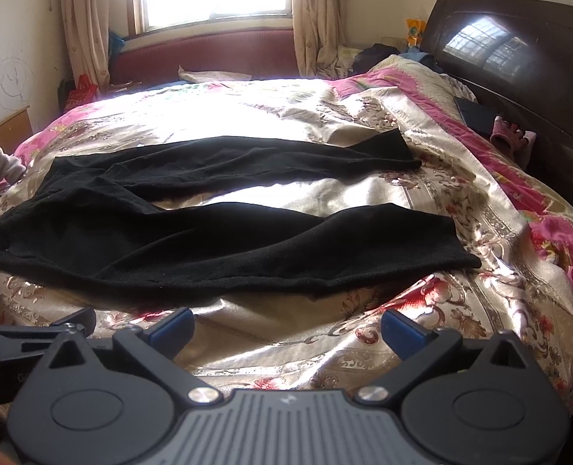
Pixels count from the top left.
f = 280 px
### Estimate, in the real 3D scene, the distance from the spot at (105, 254) to the floral satin bedspread at (485, 234). (Unit: centimetres) Number only.
56.2

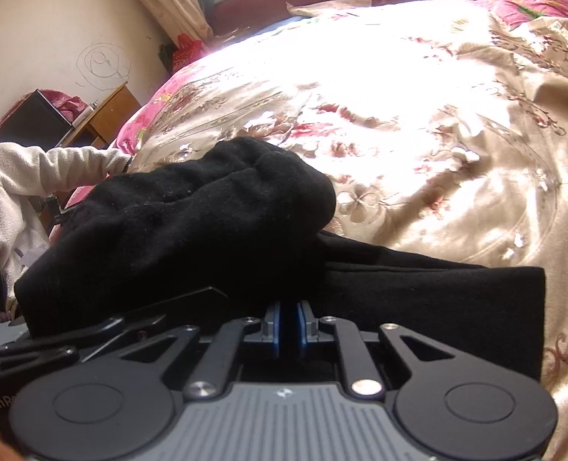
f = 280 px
### Estimate, in the real 3D scene, the distance from the floral bedspread at (437, 138) to the spot at (408, 246). (Unit: centimetres) Number only.
15.7

